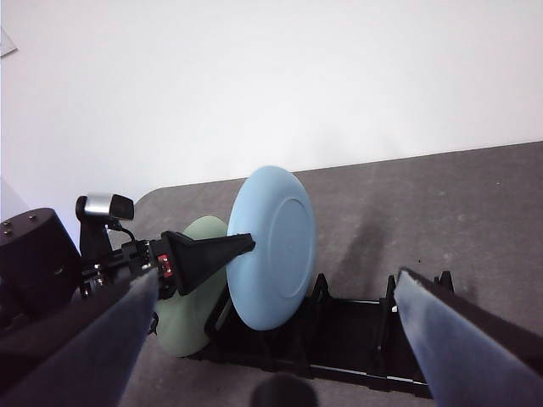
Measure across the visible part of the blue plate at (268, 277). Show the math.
Physical size: about 17.9 cm
Edge pixels: (269, 328), (273, 166)
Size in pixels = sqrt((273 - 269)^2 + (328 - 166)^2) = 162 px
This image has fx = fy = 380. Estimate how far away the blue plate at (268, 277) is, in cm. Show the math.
Depth = focal length * physical size / size in pixels = 380 * 17.9 / 162 = 42.0 cm
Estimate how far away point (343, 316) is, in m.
0.540
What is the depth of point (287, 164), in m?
0.935
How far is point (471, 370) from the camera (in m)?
0.091
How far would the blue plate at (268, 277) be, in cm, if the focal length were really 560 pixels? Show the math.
Depth = focal length * physical size / size in pixels = 560 * 17.9 / 162 = 61.9 cm
